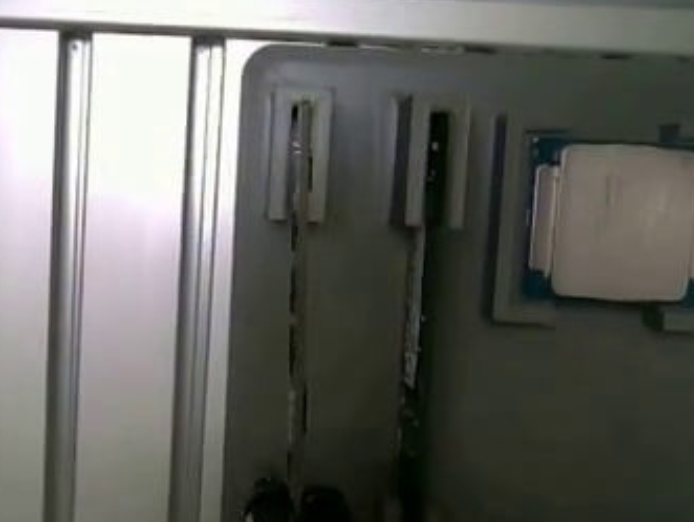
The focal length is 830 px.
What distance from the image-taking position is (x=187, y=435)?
9.76 inches

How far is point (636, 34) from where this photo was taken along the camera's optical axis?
253 mm

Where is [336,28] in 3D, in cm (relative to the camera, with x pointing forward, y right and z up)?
(24.3, -0.4, 6.8)

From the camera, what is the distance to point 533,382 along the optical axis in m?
0.250

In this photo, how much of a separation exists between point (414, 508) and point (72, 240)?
12.8cm

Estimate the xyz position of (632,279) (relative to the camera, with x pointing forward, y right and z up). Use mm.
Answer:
(238, 76, -5)

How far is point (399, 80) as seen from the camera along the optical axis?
239 millimetres

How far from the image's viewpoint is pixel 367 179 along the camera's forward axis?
0.240 m

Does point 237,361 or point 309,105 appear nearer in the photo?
point 309,105

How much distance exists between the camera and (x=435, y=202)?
222 millimetres

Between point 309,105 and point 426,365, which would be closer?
point 309,105

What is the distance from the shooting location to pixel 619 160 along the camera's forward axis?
9.24 inches

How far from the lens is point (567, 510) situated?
0.835ft

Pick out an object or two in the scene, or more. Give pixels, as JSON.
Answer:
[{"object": "ram", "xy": [294, 346]}]

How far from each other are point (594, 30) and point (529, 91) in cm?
2.8

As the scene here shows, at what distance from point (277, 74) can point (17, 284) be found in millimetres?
99

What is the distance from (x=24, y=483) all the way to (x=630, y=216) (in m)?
0.192
